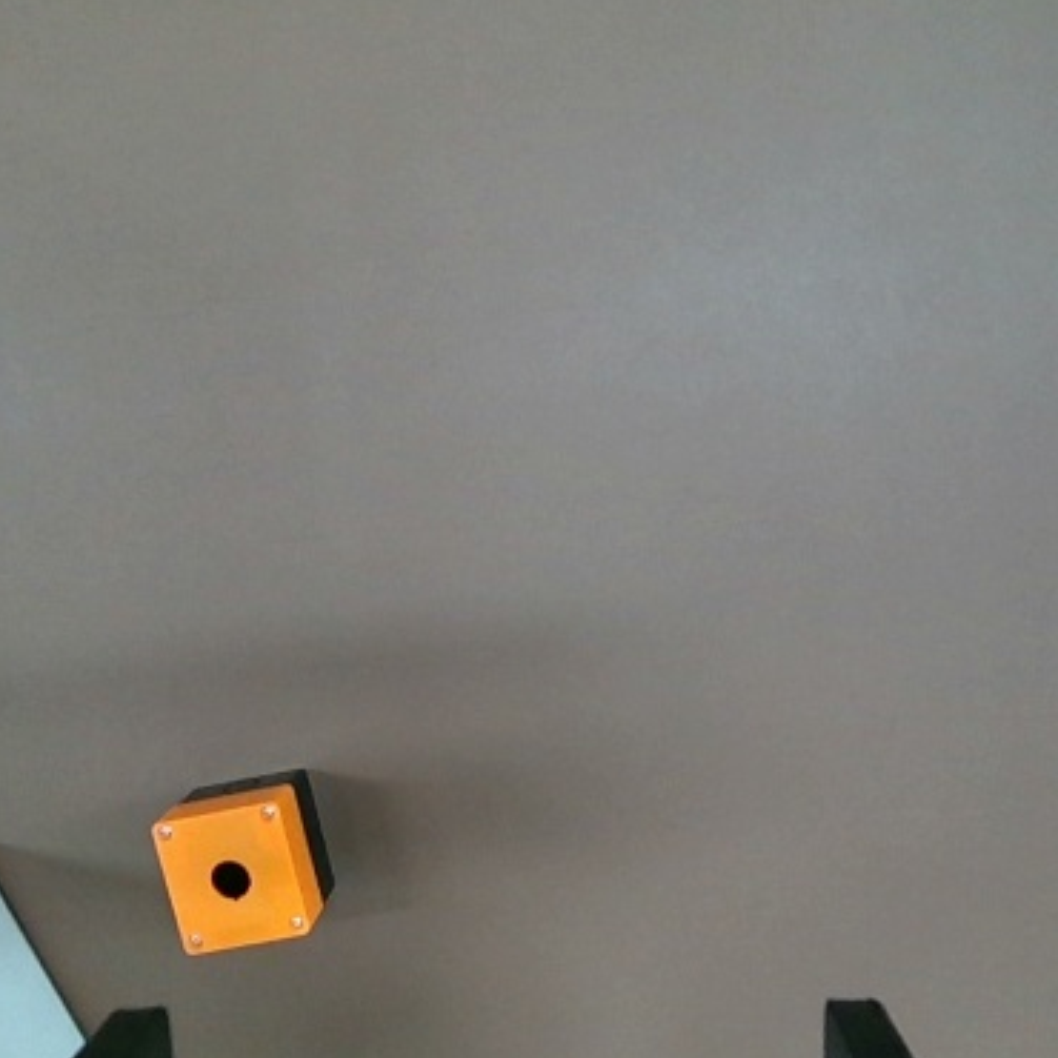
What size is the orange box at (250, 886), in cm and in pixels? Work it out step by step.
Physical span ≈ 9.0 cm
Opposite edges: (225, 785), (265, 943)
Apparent span = √((265 − 225)² + (943 − 785)²) = 163 px
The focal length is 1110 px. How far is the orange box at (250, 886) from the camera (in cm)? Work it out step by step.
Depth = focal length × physical span / apparent span = 1110 × 9.0 / 163 = 61.3 cm
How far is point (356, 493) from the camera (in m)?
0.630
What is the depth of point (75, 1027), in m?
0.687
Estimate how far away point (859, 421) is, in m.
0.616
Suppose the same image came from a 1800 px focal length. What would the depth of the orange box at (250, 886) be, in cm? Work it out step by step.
Depth = focal length × physical span / apparent span = 1800 × 9.0 / 163 = 99.4 cm
